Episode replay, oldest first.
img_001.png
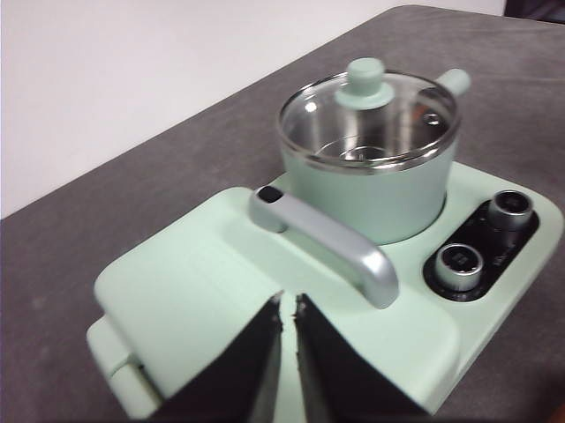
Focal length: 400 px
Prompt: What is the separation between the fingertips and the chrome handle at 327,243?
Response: 15.7 centimetres

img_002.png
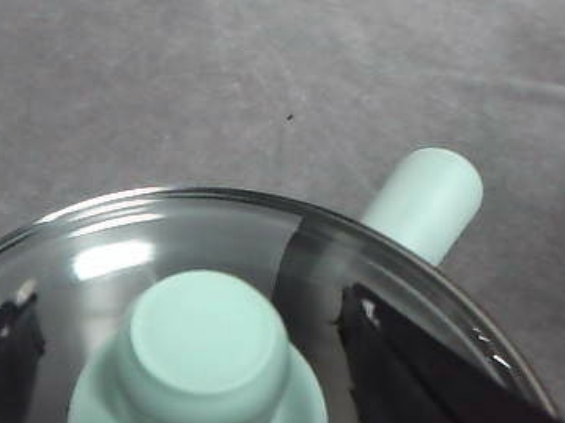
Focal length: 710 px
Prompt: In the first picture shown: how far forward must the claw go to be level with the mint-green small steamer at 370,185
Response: 19.6 centimetres

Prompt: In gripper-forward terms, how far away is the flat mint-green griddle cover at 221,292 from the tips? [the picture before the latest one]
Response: 16.3 centimetres

